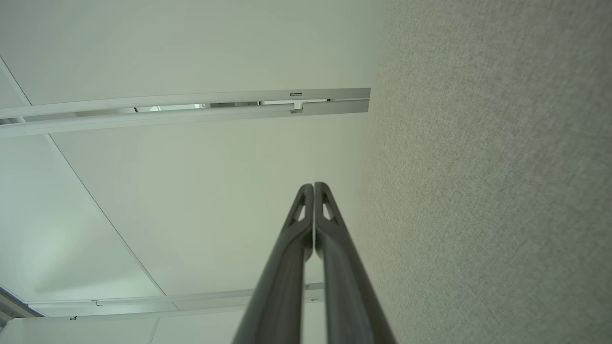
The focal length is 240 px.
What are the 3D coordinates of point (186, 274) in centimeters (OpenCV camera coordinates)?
(-58.3, 51.3, 115.6)

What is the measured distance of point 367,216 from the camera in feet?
1.354

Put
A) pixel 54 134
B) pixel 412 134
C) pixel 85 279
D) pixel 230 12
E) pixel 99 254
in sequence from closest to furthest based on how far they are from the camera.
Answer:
1. pixel 412 134
2. pixel 230 12
3. pixel 54 134
4. pixel 99 254
5. pixel 85 279

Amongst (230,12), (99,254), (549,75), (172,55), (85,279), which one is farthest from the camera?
(85,279)

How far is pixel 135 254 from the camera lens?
104.2cm

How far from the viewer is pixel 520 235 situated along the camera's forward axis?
5.22 inches

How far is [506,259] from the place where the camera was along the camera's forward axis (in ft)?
0.468

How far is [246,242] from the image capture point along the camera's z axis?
1043 mm

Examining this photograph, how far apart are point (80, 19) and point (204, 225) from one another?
744 mm

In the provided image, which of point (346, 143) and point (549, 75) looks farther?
point (346, 143)

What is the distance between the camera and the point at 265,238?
3.397ft

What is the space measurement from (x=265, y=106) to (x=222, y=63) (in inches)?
6.33

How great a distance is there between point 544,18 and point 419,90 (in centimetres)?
11.6

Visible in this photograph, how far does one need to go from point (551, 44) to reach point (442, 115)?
0.086 m

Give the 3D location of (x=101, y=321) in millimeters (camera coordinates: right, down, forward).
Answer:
(-1094, 811, 1212)

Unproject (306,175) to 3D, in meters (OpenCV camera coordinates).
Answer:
(0.005, 0.016, 0.852)

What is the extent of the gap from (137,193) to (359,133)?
82.6 centimetres

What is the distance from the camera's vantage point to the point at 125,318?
1237 mm

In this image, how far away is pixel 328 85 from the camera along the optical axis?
680 mm

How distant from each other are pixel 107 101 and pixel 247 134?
40.7 centimetres

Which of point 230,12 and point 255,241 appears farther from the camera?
point 255,241

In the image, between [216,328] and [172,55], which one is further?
[216,328]

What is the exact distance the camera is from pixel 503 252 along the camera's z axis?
5.67 inches
